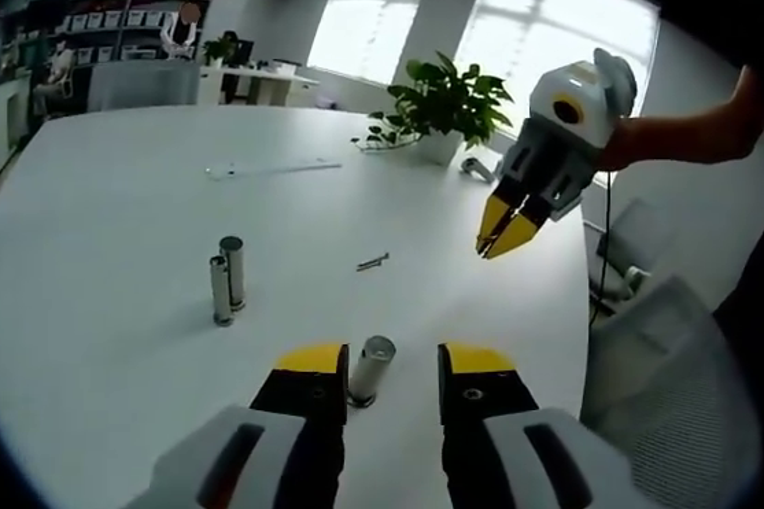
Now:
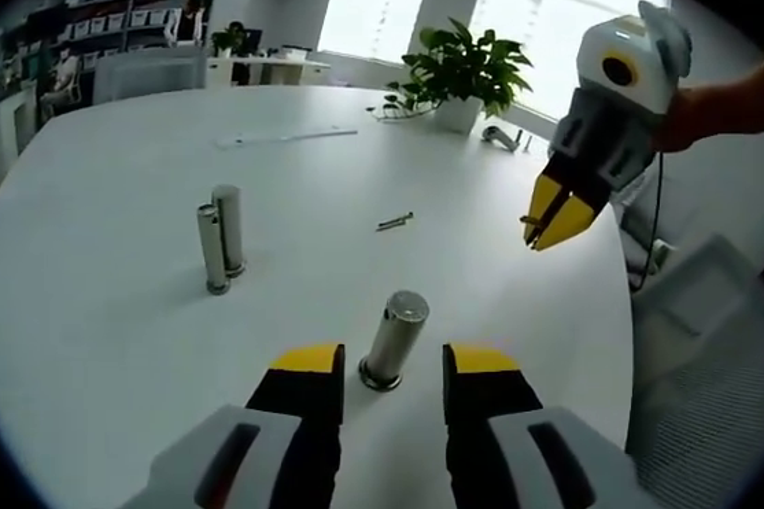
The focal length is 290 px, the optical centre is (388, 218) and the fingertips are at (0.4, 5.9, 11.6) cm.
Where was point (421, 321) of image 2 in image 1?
[389, 359]
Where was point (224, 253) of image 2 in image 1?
[230, 293]
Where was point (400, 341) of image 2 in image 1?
[373, 373]
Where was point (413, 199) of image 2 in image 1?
[393, 236]
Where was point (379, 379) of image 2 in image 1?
[357, 398]
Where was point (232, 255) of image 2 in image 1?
[236, 294]
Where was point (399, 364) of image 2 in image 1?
[373, 388]
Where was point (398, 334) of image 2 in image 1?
[372, 368]
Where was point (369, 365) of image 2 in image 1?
[350, 387]
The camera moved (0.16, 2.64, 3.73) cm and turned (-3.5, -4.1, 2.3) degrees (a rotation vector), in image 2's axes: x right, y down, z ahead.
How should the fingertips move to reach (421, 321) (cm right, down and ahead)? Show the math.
Same point in image 1: (389, 359)
Lens distortion: too large to triangulate
Depth ≈ 12.1 cm
Right of the camera ≈ 1.4 cm
Down from the camera ≈ 4.5 cm
From the fingertips = (right, down, depth) - fingertips = (1.4, 4.5, 12.1) - (0.4, 5.9, 11.6) = (1.0, -1.4, 0.5) cm
Between the fingers? maybe
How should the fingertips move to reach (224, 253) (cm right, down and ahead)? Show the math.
Same point in image 1: (230, 293)
Lens distortion: too large to triangulate
Depth ≈ 17.9 cm
Right of the camera ≈ -11.5 cm
Down from the camera ≈ 2.5 cm
From the fingertips = (right, down, depth) - fingertips = (-11.5, 2.5, 17.9) - (0.4, 5.9, 11.6) = (-11.9, -3.4, 6.3) cm
Between the fingers? no
